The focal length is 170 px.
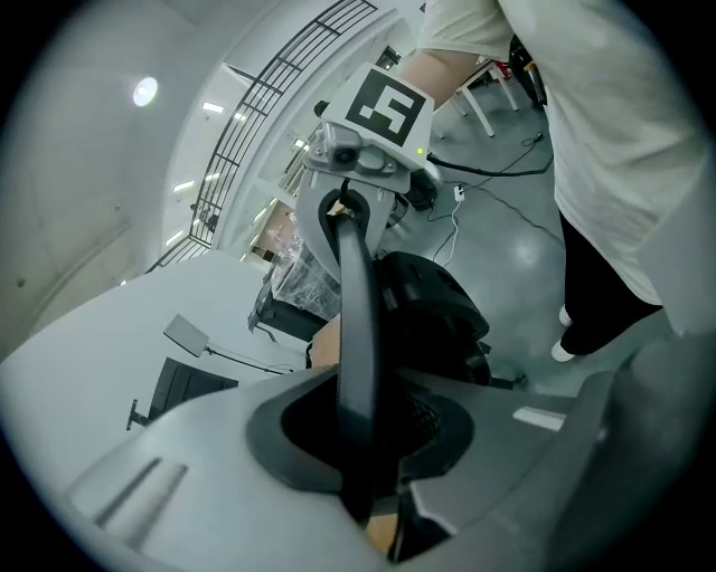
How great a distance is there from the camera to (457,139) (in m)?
1.857

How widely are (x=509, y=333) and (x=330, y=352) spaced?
1082mm

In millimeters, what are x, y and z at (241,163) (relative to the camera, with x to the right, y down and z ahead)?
(-2547, -2603, 2825)

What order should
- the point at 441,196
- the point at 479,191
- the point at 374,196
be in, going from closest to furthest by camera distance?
the point at 374,196, the point at 479,191, the point at 441,196

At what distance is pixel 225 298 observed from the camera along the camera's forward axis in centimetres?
190.9

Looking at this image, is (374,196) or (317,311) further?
(317,311)

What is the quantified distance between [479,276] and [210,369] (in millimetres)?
2442

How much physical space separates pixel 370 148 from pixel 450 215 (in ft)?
5.898

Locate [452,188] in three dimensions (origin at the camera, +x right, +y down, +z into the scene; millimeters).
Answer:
(1111, -1076, 1643)

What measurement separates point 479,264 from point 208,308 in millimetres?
2848

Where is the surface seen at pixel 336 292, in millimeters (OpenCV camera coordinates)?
(-158, 88, 1304)

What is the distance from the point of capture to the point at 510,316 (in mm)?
831

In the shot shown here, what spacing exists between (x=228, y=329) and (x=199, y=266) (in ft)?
4.018

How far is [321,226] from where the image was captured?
0.484 feet

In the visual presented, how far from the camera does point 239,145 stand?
2.816m

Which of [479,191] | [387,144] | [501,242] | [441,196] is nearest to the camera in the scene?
[387,144]

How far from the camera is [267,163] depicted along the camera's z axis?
3305mm

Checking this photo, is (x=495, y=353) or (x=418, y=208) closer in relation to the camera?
(x=495, y=353)

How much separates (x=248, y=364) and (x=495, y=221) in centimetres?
266.9

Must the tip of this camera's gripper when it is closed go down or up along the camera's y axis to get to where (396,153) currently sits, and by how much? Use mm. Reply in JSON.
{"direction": "up", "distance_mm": 165}

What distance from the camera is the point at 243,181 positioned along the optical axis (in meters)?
3.162

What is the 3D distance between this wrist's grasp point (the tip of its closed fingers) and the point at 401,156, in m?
0.168

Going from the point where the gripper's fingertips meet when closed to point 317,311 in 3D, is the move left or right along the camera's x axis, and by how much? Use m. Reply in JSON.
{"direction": "left", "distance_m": 0.335}

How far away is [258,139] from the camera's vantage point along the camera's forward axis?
2.582 m

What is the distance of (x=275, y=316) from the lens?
162.3 centimetres

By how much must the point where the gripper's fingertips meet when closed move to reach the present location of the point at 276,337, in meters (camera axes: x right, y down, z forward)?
(-0.942, 0.619, 1.702)

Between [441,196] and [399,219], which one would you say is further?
[399,219]
